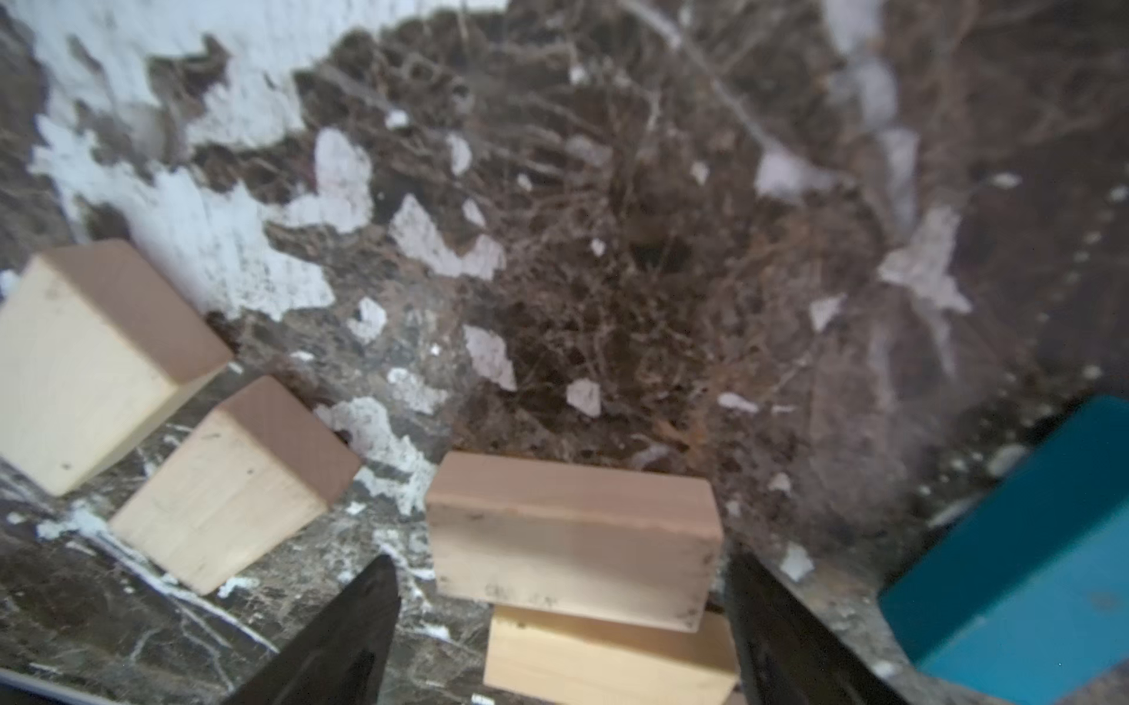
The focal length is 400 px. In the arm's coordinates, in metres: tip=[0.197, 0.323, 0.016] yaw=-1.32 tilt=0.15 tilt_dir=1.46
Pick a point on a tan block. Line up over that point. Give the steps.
Tan block: pixel (575, 530)
Spot straight below the gripper: (562, 579)
Gap right in the image ≈ 0.004 m
Gap up in the image ≈ 0.023 m
Image right, in the arm's axes = (cos(yaw), sin(yaw)) = (cos(-1.32), sin(-1.32)) = (0.248, -0.969)
Image up, in the arm's axes = (-sin(yaw), cos(yaw)) = (0.969, 0.248)
Move = gap right · image right + gap up · image up = 0.004 · (0.248, -0.969) + 0.023 · (0.969, 0.248) = (0.023, 0.002) m
New position = tip + move = (0.197, 0.323) + (0.023, 0.002) = (0.220, 0.325) m
Distance to move = √(0.023² + 0.002²) = 0.023 m
Lined up already (within 0.02 m)? 0.023 ≥ 0.02, so no
